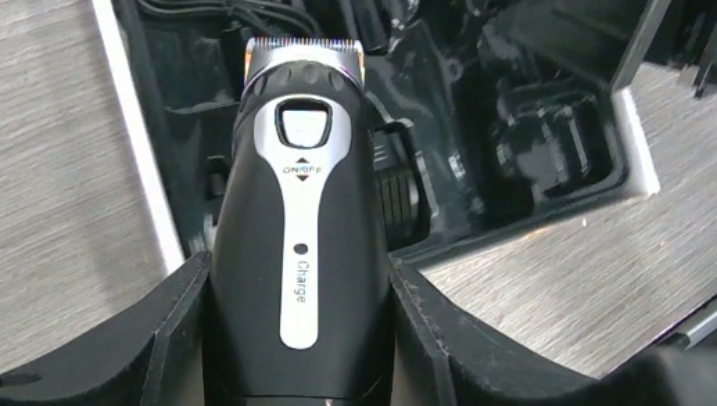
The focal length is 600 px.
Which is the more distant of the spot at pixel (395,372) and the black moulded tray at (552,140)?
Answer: black moulded tray at (552,140)
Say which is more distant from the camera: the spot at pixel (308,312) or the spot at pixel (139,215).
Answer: spot at pixel (139,215)
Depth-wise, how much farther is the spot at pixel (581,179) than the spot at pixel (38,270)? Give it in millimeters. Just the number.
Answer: 67
